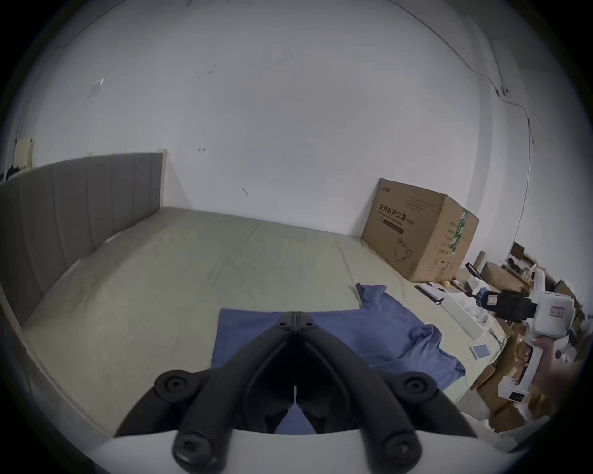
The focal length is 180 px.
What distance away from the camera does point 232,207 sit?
109.3 cm

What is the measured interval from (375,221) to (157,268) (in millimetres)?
1292

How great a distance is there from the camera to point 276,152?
3.295 ft

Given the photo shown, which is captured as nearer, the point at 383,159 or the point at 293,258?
the point at 293,258

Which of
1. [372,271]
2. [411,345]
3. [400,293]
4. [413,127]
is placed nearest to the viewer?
[411,345]

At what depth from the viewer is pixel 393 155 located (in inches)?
44.09

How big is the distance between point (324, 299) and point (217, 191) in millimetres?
924

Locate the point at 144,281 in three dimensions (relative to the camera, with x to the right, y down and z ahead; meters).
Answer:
(-0.444, 0.129, 0.375)

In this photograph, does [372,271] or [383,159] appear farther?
[383,159]

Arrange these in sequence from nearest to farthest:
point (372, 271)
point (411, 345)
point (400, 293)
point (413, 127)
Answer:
point (411, 345), point (400, 293), point (372, 271), point (413, 127)

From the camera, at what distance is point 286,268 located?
0.655 metres

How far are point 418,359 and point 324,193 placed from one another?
1061 millimetres

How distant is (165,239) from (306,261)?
0.626 meters

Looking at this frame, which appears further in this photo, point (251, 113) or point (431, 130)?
point (431, 130)

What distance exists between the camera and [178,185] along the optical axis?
959 millimetres

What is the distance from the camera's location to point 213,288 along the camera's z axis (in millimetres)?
456

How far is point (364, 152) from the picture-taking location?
1.086 metres

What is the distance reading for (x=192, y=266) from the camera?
20.33 inches

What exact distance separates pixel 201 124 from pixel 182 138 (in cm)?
14.9

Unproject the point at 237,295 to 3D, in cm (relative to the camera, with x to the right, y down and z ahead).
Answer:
(-16.7, 16.3, 46.2)

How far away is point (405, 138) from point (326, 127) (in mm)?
686

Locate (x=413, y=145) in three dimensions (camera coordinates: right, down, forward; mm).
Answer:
(953, -757, 1106)

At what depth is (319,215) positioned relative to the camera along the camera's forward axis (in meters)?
1.220
